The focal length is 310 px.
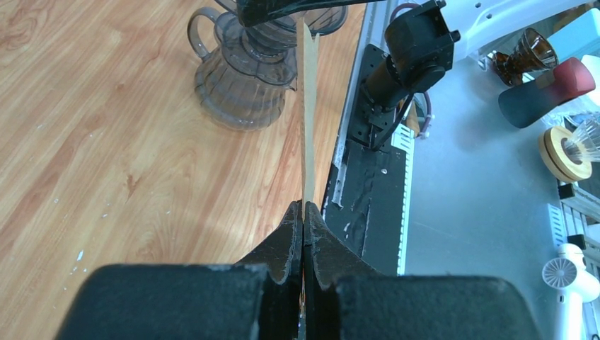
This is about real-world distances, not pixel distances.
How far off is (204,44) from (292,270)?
0.392 meters

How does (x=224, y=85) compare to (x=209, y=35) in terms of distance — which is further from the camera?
(x=209, y=35)

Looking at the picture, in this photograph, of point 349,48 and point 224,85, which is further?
point 349,48

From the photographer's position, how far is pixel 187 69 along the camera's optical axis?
0.370 m

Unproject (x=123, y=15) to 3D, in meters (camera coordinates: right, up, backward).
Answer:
(-0.216, 0.187, -0.359)

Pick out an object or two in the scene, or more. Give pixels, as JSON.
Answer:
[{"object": "filter", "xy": [308, 120]}, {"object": "clear ribbed dripper", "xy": [270, 42]}]

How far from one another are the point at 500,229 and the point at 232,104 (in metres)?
0.475

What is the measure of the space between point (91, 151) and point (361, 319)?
341 mm

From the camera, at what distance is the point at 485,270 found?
460 mm

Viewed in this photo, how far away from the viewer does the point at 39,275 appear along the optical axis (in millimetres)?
247

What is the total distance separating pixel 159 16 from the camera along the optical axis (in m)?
0.379

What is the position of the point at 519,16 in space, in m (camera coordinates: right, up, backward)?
(0.240, 0.175, -0.338)

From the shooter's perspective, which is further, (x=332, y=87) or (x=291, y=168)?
(x=332, y=87)

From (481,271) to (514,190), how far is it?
0.201 metres

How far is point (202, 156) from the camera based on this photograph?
0.340 m

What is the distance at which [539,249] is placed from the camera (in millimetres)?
535

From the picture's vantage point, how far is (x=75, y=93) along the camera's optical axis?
1.006 ft

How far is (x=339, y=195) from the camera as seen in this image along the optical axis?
0.397 m
